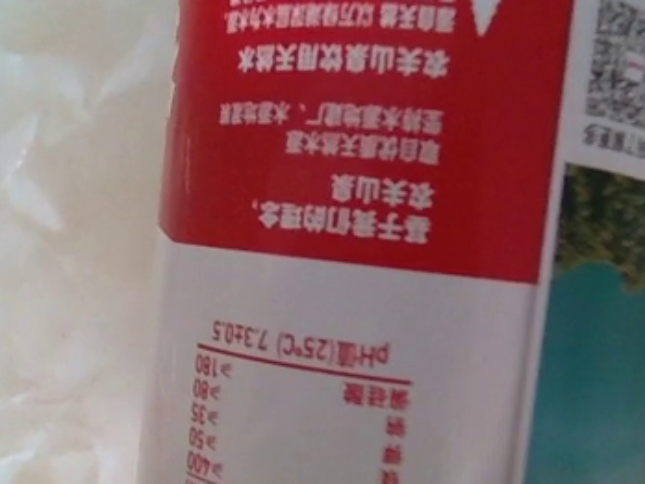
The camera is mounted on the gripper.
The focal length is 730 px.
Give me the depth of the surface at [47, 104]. That's 16.3 cm.
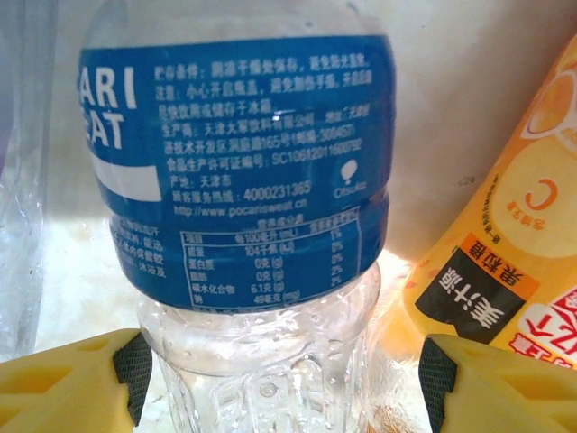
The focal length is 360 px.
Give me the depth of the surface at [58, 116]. That's 10.8 cm.
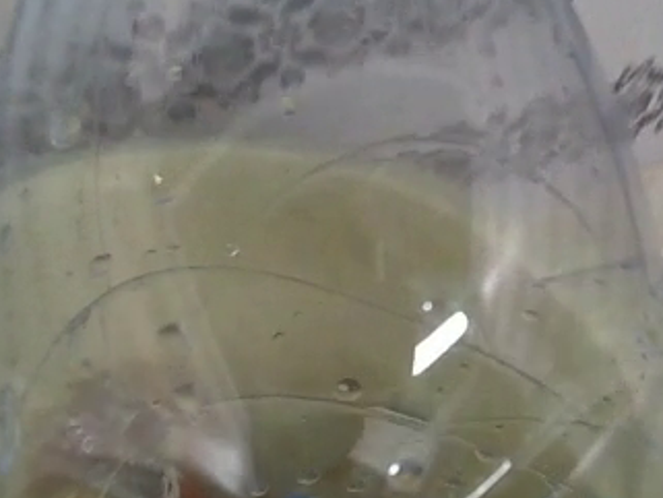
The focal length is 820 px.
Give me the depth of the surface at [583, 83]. That's 49.3 cm.
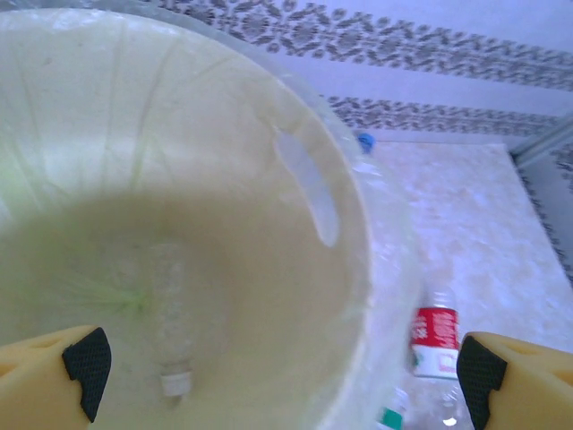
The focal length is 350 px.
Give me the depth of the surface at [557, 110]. That's 68.4 cm.
